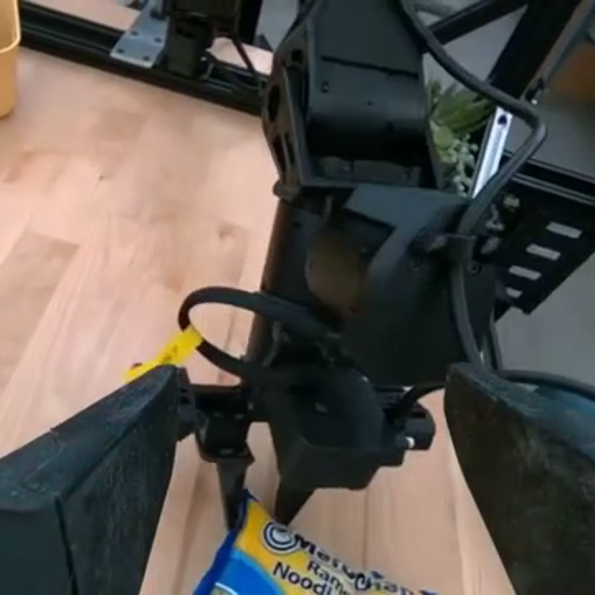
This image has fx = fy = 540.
How much higher or lower than the tool line is the yellow-and-blue noodle packet near x=270, y=562, as seen by the wrist camera? Answer in a sentence.
Shift 17.8 cm down to line up.
Along the approach direction, how far is the yellow-and-blue noodle packet near x=270, y=562 past the fingertips? Tell me briefly.
About 12.9 cm along the axis.
Which side of the fingers is the yellow-and-blue noodle packet near x=270, y=562 on, and how far over? Answer in a sentence.
That's 0.8 cm to the left.
